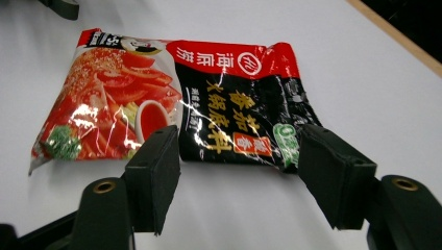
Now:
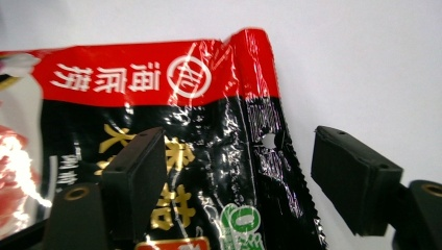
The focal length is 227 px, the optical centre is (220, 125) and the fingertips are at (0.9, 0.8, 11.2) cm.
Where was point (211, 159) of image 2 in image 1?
[264, 104]
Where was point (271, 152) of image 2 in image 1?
[297, 103]
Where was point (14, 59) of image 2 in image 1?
[153, 42]
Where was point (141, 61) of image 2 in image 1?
[222, 52]
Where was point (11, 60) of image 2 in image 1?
[152, 42]
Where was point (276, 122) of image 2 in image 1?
[299, 90]
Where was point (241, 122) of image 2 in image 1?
[280, 88]
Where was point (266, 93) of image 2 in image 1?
[292, 76]
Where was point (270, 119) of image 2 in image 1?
[295, 88]
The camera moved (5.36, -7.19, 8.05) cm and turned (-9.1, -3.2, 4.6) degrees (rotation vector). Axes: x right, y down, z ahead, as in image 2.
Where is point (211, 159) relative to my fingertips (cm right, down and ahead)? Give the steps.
In image 1: (264, 104)
Lens distortion: small
Corrected for the turn = (264, 104) rotated by (9.1, 3.2, -4.6) degrees = (275, 62)
Disparity in y = 62 − 159 = -97 px
Pixels from centre = 62 − 125 = -63 px
Depth = (focal length × move down − pixels from centre × move ahead) / disparity = (227 × (-7.19) − (-63) × 8.05) / (-97) = (-1632.13 − (-507.15)) / (-97) = -1124.98 / (-97) = 11.6 cm
Right of the camera = (x − centre x) × depth / focal length = (211 − 220) × 11.6 / 227 = -0.5 cm
Down from the camera = (y − centre y) × depth / focal length = (159 − 125) × 11.6 / 227 = 1.7 cm
From the fingertips = (right, down, depth) − fingertips = (-0.5, 1.7, 11.6) − (0.9, 0.8, 11.2) = (-1.4, 0.9, 0.4) cm
If I closed now, would that point be between the fingertips? yes
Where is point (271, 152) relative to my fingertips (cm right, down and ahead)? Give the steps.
In image 1: (297, 103)
Lens distortion: small
Corrected for the turn = (297, 103) rotated by (9.1, 3.2, -4.6) degrees = (310, 58)
Disparity in y = 58 − 152 = -94 px
Pixels from centre = 58 − 125 = -67 px
Depth = (focal length × move down − pixels from centre × move ahead) / disparity = (227 × (-7.19) − (-67) × 8.05) / (-94) = (-1632.13 − (-539.35)) / (-94) = -1092.78 / (-94) = 11.6 cm
Right of the camera = (x − centre x) × depth / focal length = (271 − 220) × 11.6 / 227 = 2.6 cm
Down from the camera = (y − centre y) × depth / focal length = (152 − 125) × 11.6 / 227 = 1.4 cm
From the fingertips = (right, down, depth) − fingertips = (2.6, 1.4, 11.6) − (0.9, 0.8, 11.2) = (1.7, 0.6, 0.4) cm
If I closed now, would that point be between the fingertips? yes
